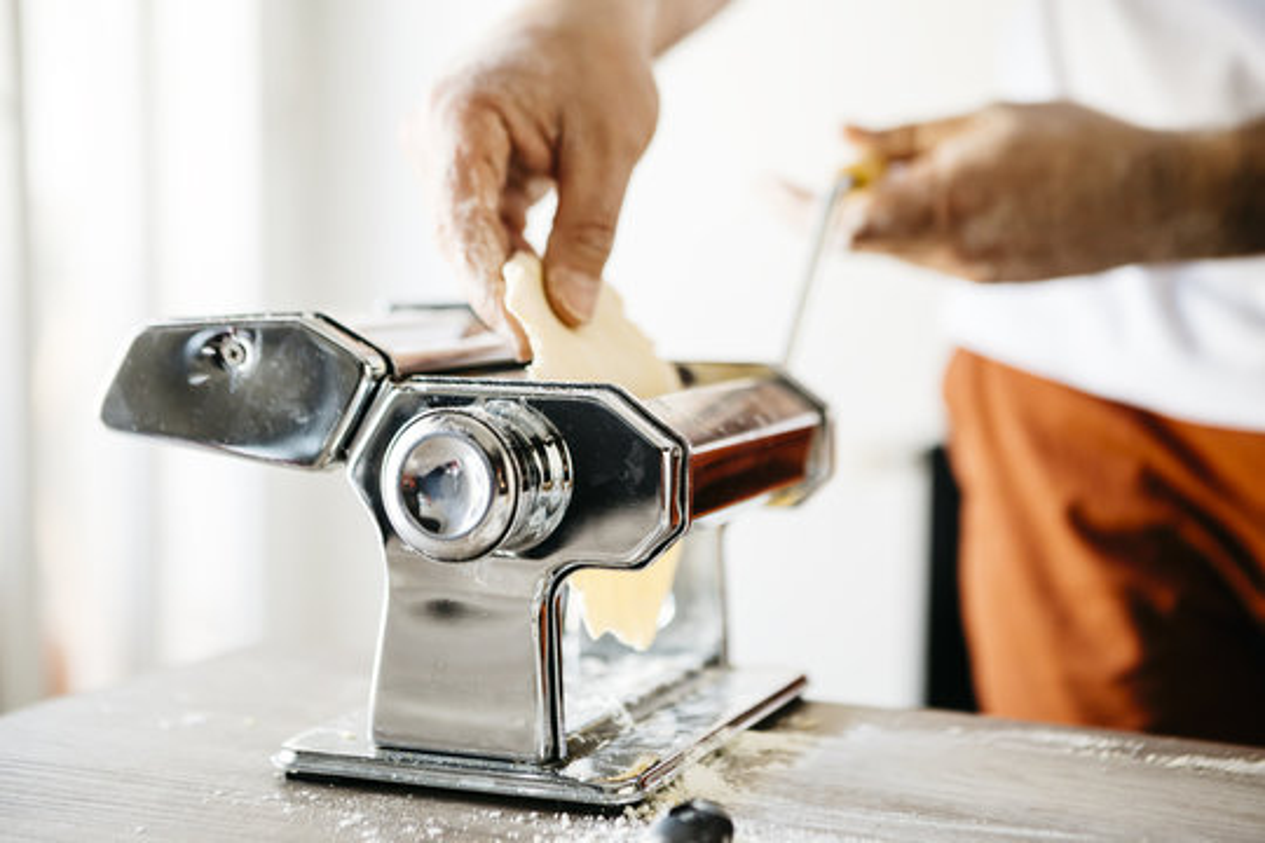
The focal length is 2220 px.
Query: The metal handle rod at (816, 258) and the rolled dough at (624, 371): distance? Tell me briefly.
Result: It comes to 14.4 cm.
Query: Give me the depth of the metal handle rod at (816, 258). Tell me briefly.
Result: The camera is 86.1 cm from the metal handle rod at (816, 258).
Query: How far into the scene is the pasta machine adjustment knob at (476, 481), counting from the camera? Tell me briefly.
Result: The camera is 65.2 cm from the pasta machine adjustment knob at (476, 481).
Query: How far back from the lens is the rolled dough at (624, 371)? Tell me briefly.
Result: Somewhere near 74.7 cm.
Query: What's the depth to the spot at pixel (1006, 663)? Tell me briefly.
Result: 122.3 cm, roughly.
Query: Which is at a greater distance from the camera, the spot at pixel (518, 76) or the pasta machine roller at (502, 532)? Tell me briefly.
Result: Probably the spot at pixel (518, 76).
